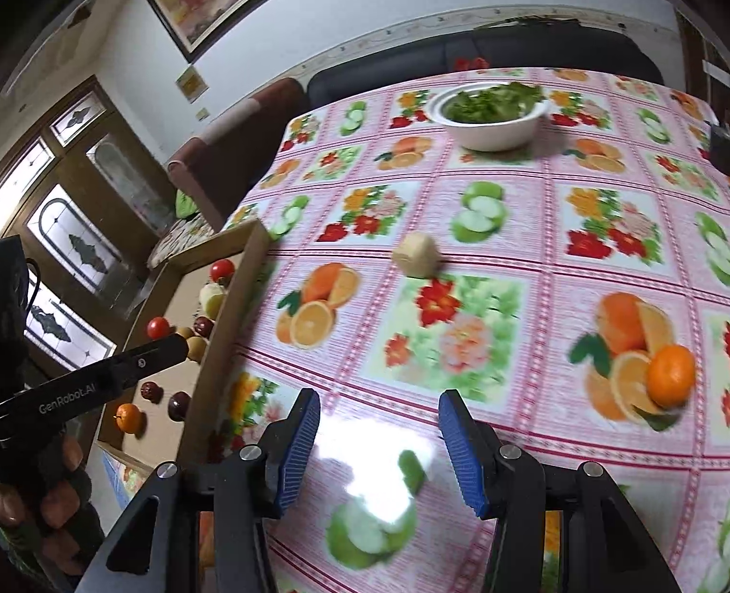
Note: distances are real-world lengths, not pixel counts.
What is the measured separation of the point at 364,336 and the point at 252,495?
0.160 metres

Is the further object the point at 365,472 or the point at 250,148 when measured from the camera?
the point at 250,148

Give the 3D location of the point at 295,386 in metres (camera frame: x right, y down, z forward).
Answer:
(-0.053, 0.067, 0.211)

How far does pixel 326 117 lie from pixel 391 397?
527mm

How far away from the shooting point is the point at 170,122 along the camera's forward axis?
2076 millimetres

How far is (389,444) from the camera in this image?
0.158 m

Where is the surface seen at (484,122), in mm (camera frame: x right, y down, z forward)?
(130, -196, 269)

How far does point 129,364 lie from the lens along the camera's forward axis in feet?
0.391

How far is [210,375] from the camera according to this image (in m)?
0.222

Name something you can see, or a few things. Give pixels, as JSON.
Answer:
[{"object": "mandarin", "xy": [671, 376]}]

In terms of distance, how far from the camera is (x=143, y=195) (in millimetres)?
2399

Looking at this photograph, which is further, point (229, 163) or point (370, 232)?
point (229, 163)

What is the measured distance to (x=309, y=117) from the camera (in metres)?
0.519

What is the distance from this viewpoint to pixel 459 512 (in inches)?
4.61

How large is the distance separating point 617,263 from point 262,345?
301 mm

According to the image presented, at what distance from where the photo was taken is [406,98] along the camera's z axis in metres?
0.414

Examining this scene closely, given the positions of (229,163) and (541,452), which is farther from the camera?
(229,163)

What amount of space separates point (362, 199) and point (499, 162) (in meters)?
0.161
